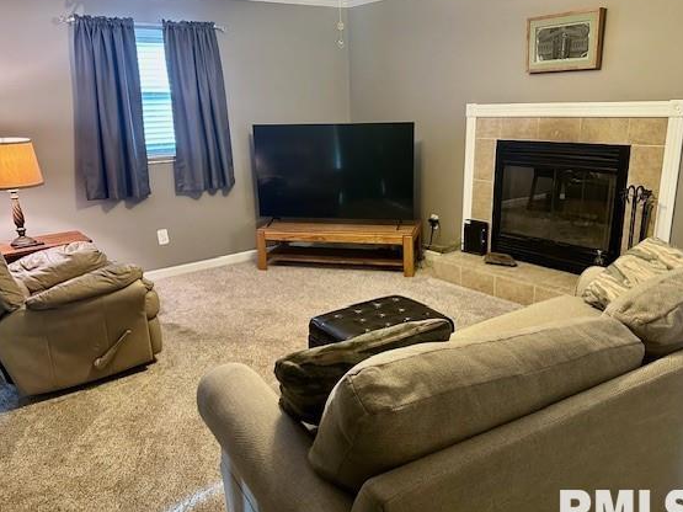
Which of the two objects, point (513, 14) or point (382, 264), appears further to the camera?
point (382, 264)

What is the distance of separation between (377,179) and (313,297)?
4.02 feet

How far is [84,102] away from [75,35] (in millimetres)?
470

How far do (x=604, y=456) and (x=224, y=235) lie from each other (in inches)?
163

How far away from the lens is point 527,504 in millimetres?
1132

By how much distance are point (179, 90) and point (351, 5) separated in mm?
1852

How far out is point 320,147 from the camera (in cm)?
464

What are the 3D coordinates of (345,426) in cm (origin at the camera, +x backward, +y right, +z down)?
(-103, 1, 33)

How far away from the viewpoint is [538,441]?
1094mm

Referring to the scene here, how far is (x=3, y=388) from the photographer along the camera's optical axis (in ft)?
9.38

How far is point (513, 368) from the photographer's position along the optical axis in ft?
3.80

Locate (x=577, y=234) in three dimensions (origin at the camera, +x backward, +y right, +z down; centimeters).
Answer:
(-380, 169, -15)

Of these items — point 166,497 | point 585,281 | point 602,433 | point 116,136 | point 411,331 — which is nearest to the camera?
point 602,433

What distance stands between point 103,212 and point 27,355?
193 cm

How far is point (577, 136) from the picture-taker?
3.60 m

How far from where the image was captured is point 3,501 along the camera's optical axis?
2022 mm

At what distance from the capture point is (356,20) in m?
5.05

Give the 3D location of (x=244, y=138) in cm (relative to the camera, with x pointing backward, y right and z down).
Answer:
(-485, -87, -106)

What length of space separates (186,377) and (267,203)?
2.27 m

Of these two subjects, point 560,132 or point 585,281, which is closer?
point 585,281

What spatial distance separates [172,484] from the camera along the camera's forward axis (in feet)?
6.85

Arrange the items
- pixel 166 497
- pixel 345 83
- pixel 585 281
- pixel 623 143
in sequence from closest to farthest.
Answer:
pixel 166 497 < pixel 585 281 < pixel 623 143 < pixel 345 83

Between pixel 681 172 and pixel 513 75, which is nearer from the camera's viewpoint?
pixel 681 172
